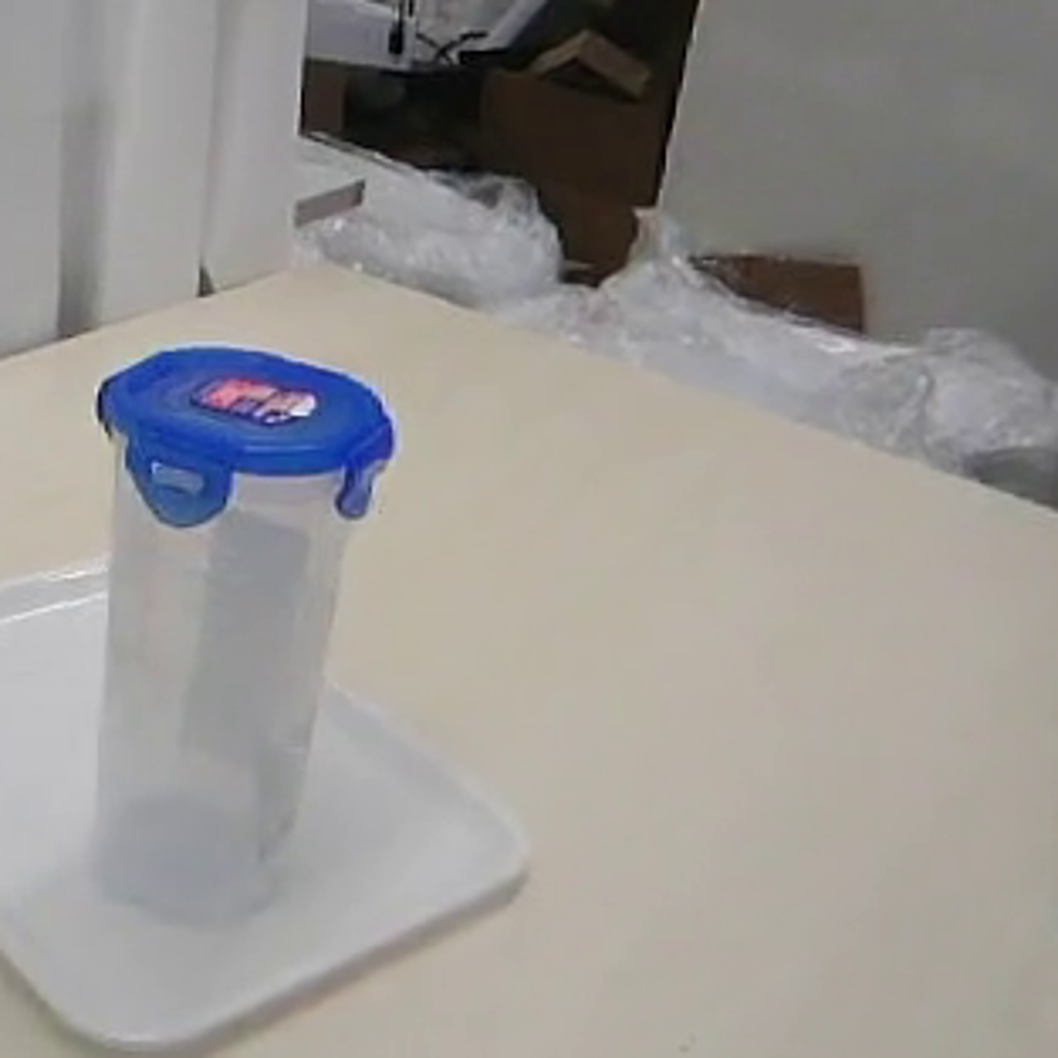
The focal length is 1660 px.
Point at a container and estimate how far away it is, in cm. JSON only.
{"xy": [251, 458], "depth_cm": 47.9}
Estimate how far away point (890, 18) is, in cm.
249.9
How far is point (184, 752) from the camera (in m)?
0.53
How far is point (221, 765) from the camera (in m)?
0.53
